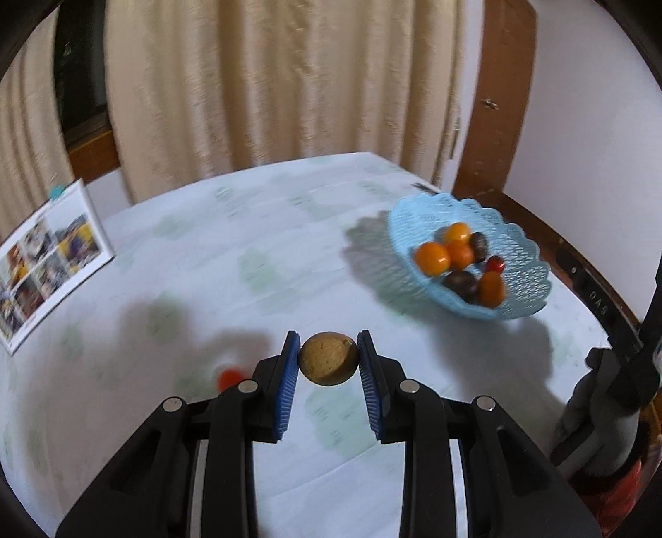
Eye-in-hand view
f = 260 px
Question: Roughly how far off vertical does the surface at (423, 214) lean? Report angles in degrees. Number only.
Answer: 36

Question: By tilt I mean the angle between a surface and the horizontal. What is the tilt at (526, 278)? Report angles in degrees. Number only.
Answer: 49

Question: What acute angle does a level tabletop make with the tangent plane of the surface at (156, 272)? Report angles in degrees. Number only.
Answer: 0

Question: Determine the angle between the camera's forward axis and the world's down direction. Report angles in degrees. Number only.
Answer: 46

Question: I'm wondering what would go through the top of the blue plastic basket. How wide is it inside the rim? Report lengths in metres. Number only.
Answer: 0.202

